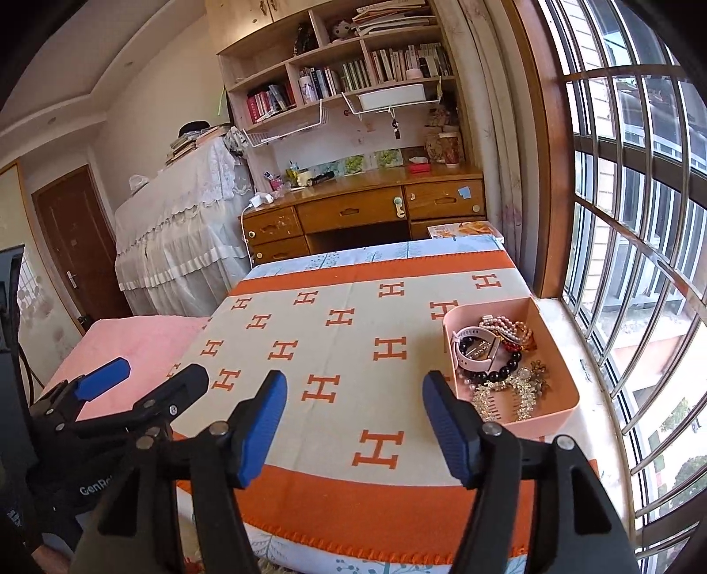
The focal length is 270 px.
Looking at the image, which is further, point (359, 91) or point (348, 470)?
point (359, 91)

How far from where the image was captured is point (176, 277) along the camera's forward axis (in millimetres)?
1455

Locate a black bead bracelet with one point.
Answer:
(502, 373)

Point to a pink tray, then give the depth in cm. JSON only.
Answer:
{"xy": [552, 367], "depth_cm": 24.2}

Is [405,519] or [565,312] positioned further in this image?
[565,312]

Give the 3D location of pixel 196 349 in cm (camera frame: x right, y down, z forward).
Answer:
(-32.8, 9.3, 48.9)

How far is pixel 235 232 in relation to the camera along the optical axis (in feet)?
4.54

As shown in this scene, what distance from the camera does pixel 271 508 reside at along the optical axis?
0.21m

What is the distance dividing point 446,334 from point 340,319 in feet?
0.66

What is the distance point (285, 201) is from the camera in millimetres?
1221

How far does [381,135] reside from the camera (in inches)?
53.55

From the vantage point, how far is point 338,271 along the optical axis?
0.60 m

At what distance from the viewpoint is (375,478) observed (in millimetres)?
226

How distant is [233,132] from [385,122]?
867 millimetres

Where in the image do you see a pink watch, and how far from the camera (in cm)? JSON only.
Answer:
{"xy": [475, 351], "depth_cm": 31.8}

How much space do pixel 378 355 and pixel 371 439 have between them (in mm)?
128

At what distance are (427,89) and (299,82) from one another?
0.66m

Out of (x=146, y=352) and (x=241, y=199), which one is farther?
(x=241, y=199)

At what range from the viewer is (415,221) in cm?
109.9

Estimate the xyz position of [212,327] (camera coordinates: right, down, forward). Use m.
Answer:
(-0.317, 0.053, 0.542)
